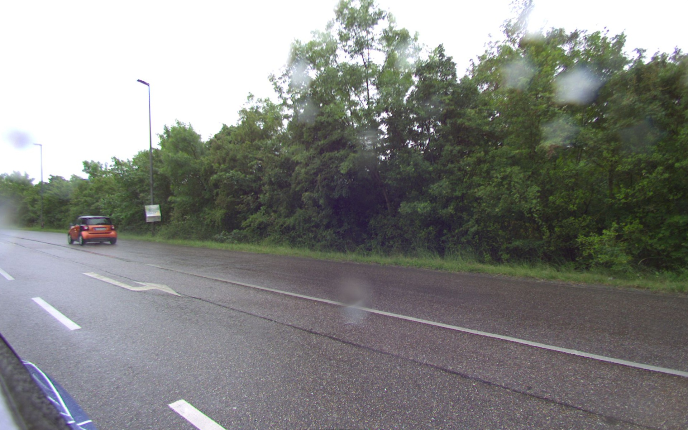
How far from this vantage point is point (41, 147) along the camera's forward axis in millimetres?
42575

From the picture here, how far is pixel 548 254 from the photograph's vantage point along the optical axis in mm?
9368

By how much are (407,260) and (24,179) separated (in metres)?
69.5

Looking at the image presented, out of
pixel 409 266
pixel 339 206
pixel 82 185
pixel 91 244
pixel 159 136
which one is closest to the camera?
pixel 409 266

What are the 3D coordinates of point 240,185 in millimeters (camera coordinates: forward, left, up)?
(19348, 5292, 1495)

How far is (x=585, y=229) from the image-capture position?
28.7 feet

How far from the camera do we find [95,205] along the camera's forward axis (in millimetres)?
32307

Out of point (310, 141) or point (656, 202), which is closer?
point (656, 202)

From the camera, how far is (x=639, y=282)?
6.95 m

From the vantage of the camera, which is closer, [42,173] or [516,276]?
[516,276]

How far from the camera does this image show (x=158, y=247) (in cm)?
1747

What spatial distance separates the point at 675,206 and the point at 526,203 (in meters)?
2.99

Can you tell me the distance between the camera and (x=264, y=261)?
11.9m

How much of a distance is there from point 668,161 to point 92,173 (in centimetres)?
4322

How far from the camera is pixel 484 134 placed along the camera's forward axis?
1249 centimetres

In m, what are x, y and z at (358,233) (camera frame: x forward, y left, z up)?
(15.10, -0.82, -0.82)

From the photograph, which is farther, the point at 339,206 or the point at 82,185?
the point at 82,185

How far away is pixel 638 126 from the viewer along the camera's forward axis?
844 cm

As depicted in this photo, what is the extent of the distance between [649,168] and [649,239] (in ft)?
7.47

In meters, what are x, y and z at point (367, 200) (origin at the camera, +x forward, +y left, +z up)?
(14.26, -1.15, 0.52)

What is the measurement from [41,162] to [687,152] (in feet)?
182

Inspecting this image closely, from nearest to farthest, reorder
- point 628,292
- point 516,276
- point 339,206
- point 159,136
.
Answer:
point 628,292 → point 516,276 → point 339,206 → point 159,136

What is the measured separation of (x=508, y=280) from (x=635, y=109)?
454 cm
